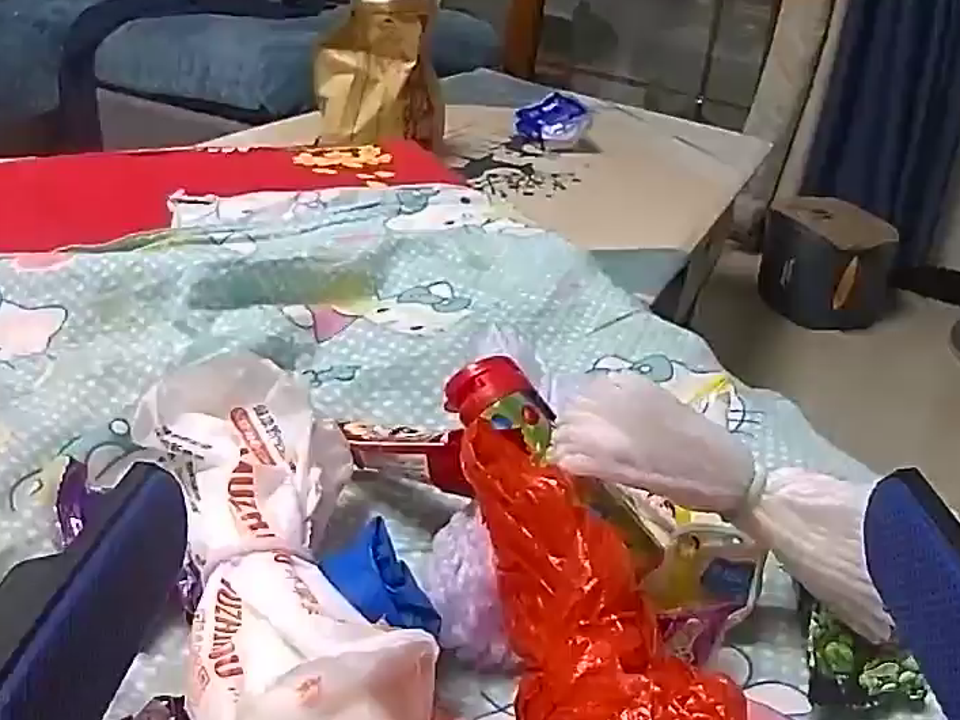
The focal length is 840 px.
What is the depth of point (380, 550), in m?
0.23
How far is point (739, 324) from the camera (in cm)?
187.4
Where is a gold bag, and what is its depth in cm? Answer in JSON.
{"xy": [380, 72], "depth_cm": 111.1}
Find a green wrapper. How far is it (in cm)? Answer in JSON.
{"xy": [861, 664], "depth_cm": 24.7}
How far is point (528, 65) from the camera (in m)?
2.66
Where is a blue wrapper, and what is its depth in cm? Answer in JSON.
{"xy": [557, 120], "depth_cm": 139.8}
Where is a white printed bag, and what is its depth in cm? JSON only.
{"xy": [299, 697], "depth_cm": 15.5}
